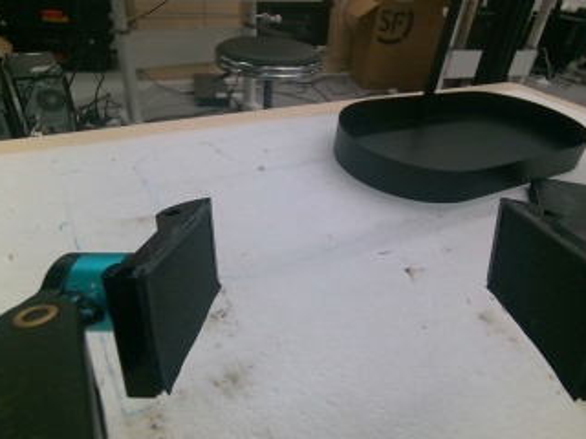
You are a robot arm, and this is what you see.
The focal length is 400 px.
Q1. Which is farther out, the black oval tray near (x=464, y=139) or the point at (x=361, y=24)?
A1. the point at (x=361, y=24)

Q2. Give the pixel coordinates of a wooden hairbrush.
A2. I don't see a wooden hairbrush.

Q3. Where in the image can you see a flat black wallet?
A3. I can't spot any flat black wallet.

